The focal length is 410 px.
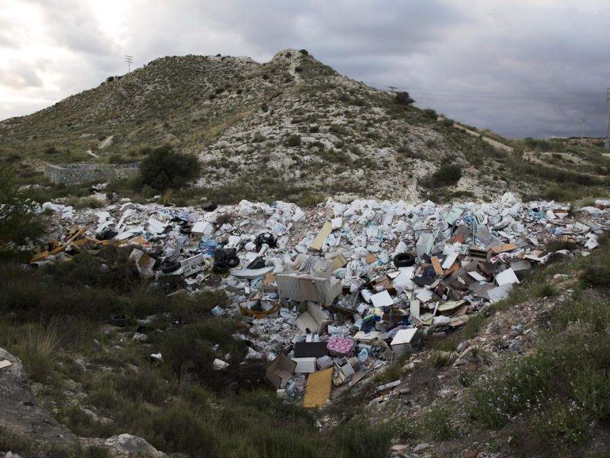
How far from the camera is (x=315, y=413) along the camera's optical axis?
5190 millimetres

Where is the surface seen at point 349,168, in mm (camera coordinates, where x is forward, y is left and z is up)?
(21497, -2335, 3188)

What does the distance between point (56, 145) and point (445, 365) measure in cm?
3655

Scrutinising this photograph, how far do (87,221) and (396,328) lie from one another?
10178mm

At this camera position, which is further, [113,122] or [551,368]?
[113,122]

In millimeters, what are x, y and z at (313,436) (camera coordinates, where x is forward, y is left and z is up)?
(4261, -94, -2157)

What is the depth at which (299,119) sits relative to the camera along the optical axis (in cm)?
2662

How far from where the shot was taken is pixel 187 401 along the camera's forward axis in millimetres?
4742

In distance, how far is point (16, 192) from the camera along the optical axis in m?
9.80

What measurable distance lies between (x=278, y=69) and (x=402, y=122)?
728 inches

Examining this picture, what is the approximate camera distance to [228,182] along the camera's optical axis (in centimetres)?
1990

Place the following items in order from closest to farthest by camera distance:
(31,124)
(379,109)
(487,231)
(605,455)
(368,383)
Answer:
1. (605,455)
2. (368,383)
3. (487,231)
4. (379,109)
5. (31,124)

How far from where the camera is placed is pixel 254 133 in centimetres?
2514

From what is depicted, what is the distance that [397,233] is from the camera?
968cm

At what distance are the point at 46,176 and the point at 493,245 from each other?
21.7 meters

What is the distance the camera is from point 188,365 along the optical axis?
576 cm

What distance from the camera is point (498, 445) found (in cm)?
346

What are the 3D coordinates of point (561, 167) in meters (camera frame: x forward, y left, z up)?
(26.41, -16.87, 4.03)

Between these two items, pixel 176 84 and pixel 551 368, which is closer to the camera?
pixel 551 368

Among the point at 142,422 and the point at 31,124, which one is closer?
the point at 142,422

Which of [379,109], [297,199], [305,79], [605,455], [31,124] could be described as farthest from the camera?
[31,124]

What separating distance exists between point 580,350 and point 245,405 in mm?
3730

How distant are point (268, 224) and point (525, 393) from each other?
827 cm
